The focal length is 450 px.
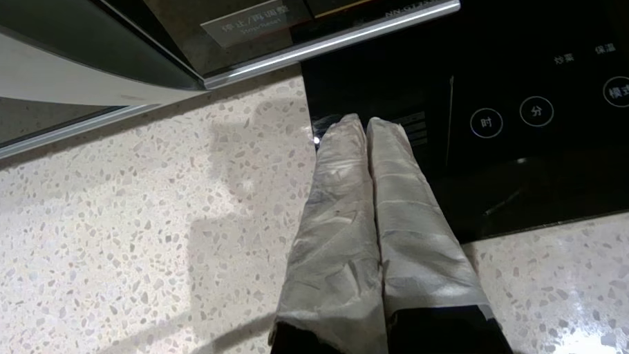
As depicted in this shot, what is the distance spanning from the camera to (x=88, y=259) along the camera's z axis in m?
0.221

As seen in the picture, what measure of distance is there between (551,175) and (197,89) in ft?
0.460

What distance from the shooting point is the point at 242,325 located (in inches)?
7.70

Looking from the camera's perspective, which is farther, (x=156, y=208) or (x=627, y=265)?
(x=156, y=208)

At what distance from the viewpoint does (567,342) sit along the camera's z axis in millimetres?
160

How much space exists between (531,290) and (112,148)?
0.201 meters

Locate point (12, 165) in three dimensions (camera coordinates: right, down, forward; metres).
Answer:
(-0.163, -0.006, 0.245)

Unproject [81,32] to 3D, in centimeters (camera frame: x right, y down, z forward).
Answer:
(-6.0, -3.8, 11.6)

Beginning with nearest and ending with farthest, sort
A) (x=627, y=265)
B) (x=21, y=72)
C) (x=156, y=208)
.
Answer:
(x=21, y=72) < (x=627, y=265) < (x=156, y=208)

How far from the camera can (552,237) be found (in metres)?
0.167

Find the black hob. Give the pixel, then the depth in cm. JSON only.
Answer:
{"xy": [569, 79], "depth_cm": 17.3}

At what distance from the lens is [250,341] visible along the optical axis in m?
0.193

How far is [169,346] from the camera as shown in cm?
20.2

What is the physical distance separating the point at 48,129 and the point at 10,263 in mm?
87

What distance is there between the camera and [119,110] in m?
0.186

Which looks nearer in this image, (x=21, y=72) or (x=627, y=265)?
(x=21, y=72)

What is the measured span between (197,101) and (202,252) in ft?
0.239

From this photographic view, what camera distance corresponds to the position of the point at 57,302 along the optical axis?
0.729 ft
